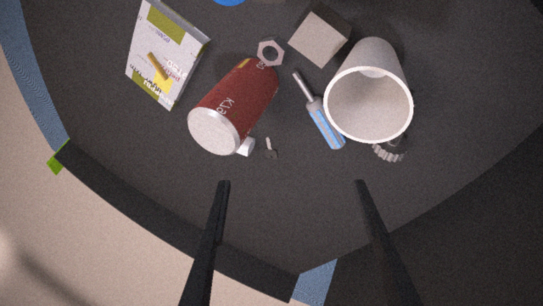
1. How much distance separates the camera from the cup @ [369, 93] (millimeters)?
252 mm.
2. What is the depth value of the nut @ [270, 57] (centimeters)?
29.8 cm.
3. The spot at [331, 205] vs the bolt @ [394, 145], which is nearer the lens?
The bolt @ [394, 145].
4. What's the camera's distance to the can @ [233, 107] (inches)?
9.9 in.
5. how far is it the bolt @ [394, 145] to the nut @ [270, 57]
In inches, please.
7.4 in.
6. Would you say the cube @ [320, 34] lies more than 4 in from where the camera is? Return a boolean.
True
